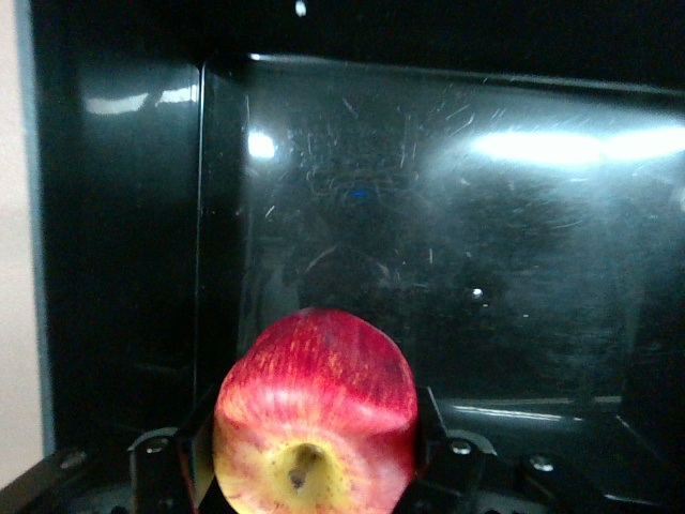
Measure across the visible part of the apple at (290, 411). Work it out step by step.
True size: about 6.1 cm
Opposite edges: (215, 411), (416, 411)
Size in the image = 416 - 215 = 201 px
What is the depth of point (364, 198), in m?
0.21
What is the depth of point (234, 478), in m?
0.12
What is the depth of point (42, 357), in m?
0.13
